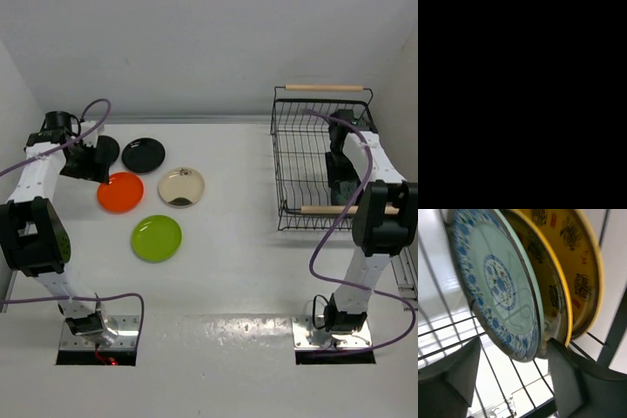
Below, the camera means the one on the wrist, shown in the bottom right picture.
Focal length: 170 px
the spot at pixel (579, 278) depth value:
14.0cm
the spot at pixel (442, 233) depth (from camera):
17.3cm
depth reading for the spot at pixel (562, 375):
9.7cm
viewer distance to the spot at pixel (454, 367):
8.2cm
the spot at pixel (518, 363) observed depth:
37.5cm
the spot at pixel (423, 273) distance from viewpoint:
18.4cm
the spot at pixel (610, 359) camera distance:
17.9cm
